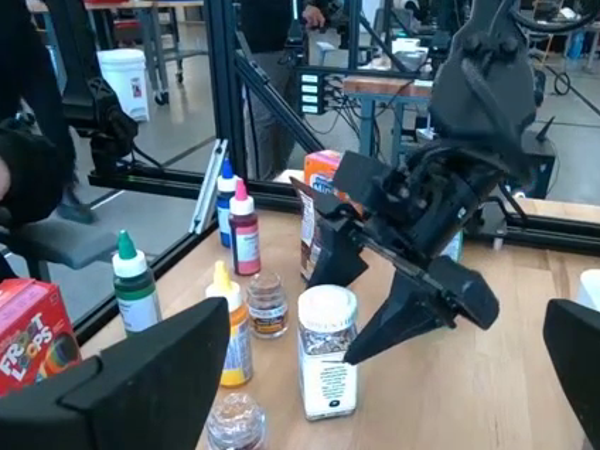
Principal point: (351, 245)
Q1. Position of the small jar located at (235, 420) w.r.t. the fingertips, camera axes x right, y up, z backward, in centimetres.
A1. [-8.6, -10.3, -19.7]

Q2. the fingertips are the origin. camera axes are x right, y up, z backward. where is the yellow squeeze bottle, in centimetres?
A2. [-10.3, -9.4, -29.2]

